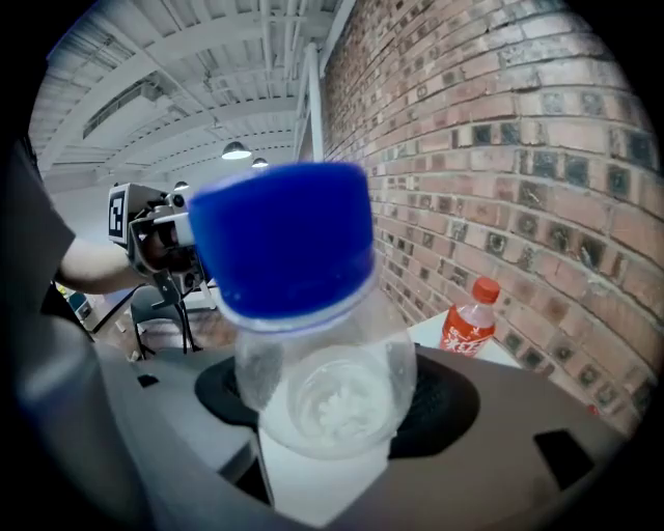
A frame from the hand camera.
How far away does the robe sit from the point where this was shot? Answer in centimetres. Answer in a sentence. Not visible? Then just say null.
null
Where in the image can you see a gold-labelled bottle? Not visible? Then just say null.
null
